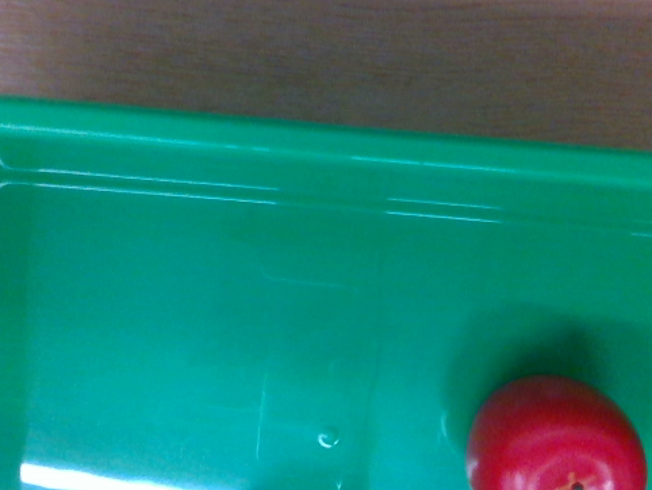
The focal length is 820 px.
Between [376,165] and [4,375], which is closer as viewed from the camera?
[376,165]

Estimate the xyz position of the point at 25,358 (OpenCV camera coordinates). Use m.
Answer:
(-0.145, 0.055, 0.400)

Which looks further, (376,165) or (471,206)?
(471,206)

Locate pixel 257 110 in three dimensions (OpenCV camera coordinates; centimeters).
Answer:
(-3.2, -6.4, 39.4)

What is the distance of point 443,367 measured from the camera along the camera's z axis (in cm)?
40.9

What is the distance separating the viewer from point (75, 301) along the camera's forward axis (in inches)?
15.68

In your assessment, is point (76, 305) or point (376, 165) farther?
point (76, 305)

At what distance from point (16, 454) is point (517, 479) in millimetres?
239

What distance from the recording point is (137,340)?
402 mm

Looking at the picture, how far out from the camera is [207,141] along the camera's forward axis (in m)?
0.265

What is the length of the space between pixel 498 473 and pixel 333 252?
126mm

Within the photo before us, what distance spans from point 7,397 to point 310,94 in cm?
20.7

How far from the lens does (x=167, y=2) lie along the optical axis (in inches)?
15.23

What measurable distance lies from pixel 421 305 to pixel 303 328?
0.193ft

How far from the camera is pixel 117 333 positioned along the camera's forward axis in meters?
0.401

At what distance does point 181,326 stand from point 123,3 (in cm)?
15.4

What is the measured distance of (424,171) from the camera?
0.899 feet

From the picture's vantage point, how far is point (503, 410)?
0.368m

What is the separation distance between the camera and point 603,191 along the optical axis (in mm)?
283

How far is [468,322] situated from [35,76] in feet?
0.778

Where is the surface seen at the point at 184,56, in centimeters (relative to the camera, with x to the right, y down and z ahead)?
(-6.6, -8.8, 39.0)
